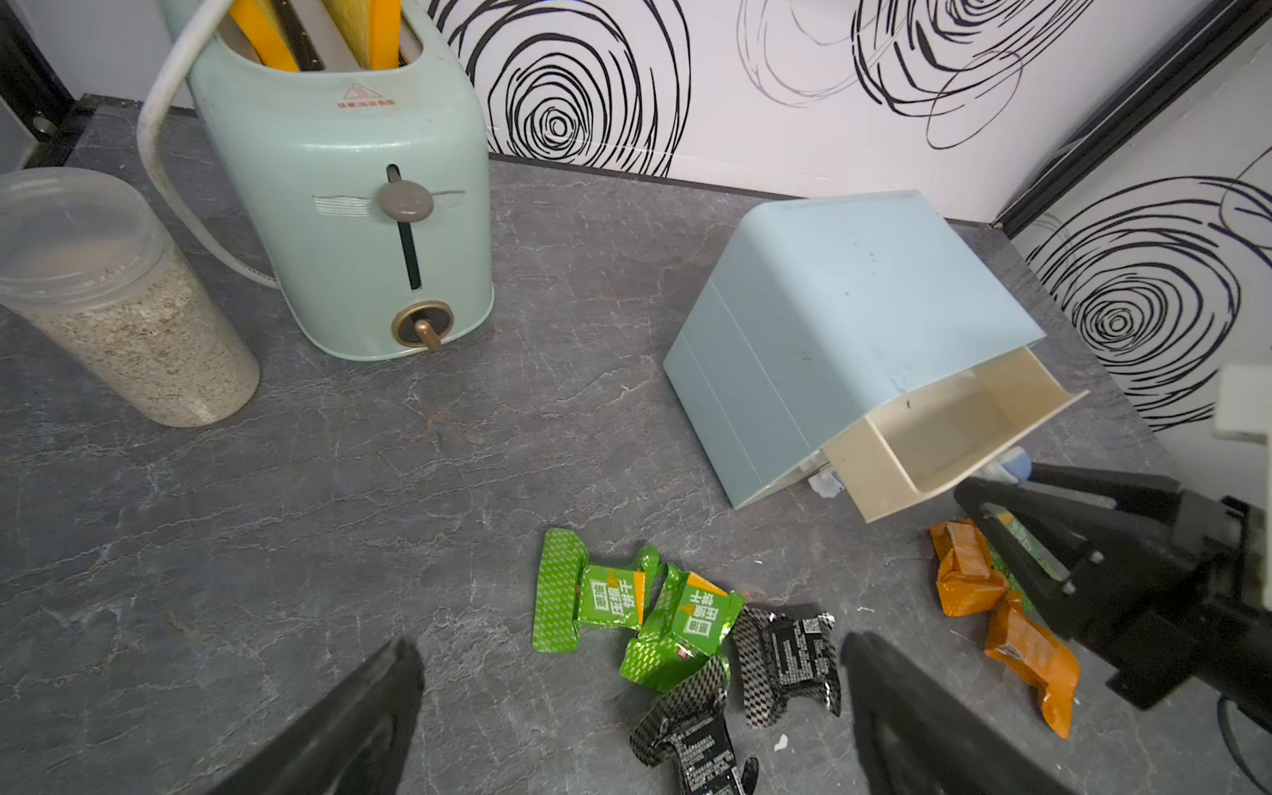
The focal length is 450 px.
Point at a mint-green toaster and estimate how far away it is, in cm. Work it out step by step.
Pixel: (377, 252)
Endpoints: (254, 226), (482, 119)
Size in pixels = √((482 − 254)² + (226 − 119)²) = 252 px
True size ≈ 12.5 cm
Depth = focal length × true size / size in pixels = 450 × 12.5 / 252 = 22.3 cm
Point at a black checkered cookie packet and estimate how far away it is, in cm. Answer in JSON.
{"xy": [784, 647], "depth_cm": 29.4}
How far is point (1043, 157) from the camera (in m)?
0.696
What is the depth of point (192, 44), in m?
0.190
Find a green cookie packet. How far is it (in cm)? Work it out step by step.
Pixel: (585, 591)
Endpoints: (536, 586), (647, 609)
Size in pixels = √((647 − 536)² + (609 − 586)²) = 113 px
True size ≈ 7.1 cm
Depth = focal length × true size / size in pixels = 450 × 7.1 / 113 = 28.3 cm
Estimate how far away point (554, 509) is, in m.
0.314
